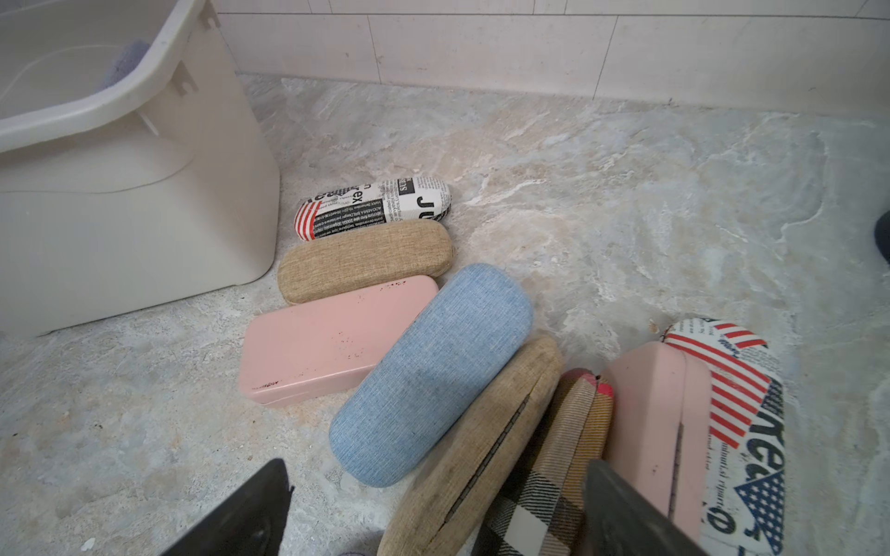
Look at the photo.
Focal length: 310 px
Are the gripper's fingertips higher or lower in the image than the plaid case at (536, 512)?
Higher.
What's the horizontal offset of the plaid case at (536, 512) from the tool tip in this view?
Right by 5.0 centimetres.
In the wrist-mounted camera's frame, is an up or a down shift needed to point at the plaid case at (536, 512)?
Down.
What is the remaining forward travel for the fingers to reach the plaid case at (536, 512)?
2.9 centimetres.
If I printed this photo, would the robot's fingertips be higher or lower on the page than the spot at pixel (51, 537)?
Higher.
